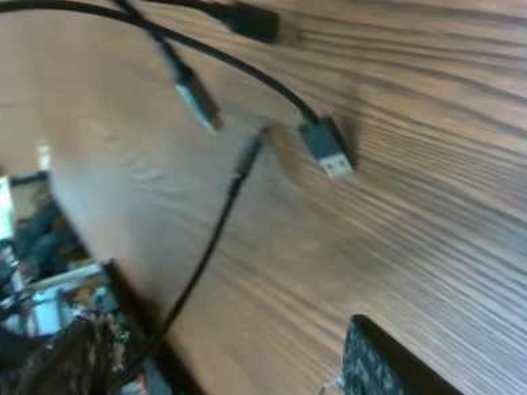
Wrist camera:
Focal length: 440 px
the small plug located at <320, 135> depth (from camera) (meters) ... 0.20
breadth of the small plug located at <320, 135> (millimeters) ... 16
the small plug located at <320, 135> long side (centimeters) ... 3
